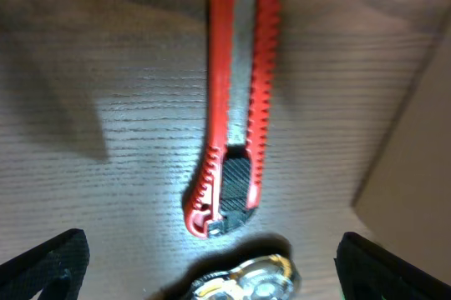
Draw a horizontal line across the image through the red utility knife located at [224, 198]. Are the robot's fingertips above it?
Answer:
No
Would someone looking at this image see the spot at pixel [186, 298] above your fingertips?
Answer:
No
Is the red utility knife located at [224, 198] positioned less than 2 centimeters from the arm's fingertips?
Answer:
No
